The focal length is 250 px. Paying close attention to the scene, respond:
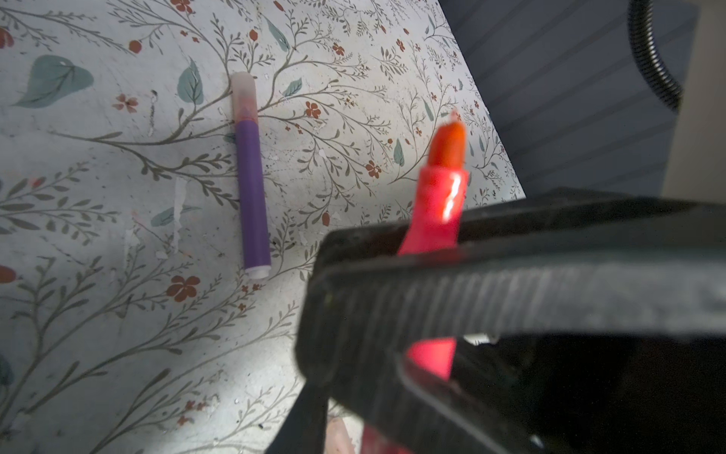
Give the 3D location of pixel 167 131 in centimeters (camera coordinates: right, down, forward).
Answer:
(-11.7, -5.3, 15.2)

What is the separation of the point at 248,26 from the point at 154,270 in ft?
0.616

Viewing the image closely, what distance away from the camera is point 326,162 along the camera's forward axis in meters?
0.220

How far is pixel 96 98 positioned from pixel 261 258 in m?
0.116

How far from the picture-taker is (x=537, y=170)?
1.724ft

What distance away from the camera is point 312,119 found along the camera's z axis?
0.732ft

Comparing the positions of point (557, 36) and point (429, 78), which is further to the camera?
point (557, 36)

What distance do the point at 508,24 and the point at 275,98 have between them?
1.661ft

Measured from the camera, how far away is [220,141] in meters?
0.170

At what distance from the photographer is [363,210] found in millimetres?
233

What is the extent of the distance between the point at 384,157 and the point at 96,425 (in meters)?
0.258

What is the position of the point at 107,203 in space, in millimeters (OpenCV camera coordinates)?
(-128, -11, 128)

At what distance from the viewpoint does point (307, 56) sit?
23.7 cm

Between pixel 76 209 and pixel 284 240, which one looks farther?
pixel 284 240

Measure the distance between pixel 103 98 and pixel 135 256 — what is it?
83 millimetres

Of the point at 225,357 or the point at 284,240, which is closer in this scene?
the point at 225,357

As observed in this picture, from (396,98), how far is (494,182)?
0.752 ft

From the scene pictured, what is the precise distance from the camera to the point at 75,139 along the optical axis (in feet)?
0.413

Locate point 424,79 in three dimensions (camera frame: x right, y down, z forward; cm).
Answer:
(8.7, -19.9, 36.7)

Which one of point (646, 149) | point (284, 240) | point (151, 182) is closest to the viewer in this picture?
point (151, 182)

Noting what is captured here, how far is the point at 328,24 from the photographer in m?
0.267

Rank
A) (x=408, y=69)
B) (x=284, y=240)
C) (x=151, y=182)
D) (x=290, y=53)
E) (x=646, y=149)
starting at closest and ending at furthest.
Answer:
(x=151, y=182), (x=284, y=240), (x=290, y=53), (x=408, y=69), (x=646, y=149)

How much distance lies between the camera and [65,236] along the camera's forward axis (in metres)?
0.116
